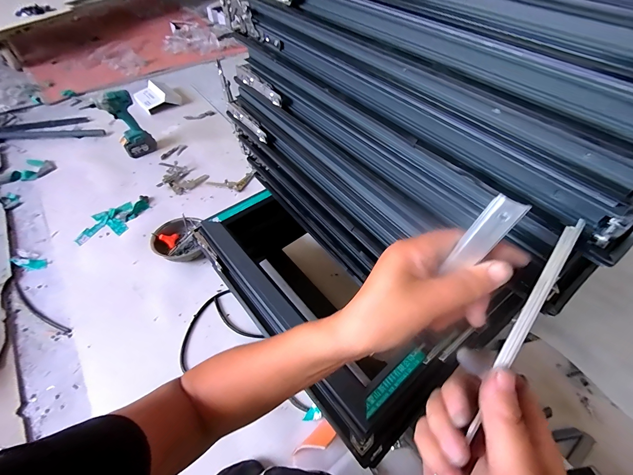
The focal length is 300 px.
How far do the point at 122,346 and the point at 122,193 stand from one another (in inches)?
27.10

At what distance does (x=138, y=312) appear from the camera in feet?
2.922

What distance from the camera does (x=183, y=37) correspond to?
212.0 cm

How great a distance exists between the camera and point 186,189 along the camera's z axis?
119.6 cm

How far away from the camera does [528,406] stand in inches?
7.59

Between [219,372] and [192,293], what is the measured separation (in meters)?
0.682

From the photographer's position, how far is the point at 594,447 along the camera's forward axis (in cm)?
69.0

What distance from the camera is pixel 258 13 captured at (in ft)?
1.509

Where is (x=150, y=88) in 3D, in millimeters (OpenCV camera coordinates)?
(-881, -789, 1598)

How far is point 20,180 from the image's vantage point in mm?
1219

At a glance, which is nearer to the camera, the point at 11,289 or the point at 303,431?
the point at 303,431

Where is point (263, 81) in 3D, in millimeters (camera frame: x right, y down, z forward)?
(-85, -253, 490)

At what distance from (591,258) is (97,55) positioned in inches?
107.25

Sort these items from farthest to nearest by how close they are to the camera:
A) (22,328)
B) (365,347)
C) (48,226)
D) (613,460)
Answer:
(48,226), (22,328), (613,460), (365,347)

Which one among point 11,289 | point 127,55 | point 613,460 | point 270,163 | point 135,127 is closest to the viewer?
point 270,163

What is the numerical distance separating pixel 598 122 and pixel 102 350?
1.066 meters

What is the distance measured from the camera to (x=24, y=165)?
135.7cm

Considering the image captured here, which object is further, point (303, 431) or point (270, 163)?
point (303, 431)

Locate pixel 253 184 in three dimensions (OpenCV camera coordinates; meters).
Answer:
(-0.256, -0.212, 1.219)

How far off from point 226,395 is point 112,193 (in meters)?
1.283

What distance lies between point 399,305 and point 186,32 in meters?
2.621

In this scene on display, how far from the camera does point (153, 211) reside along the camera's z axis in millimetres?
1126

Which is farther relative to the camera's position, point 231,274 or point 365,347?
point 231,274
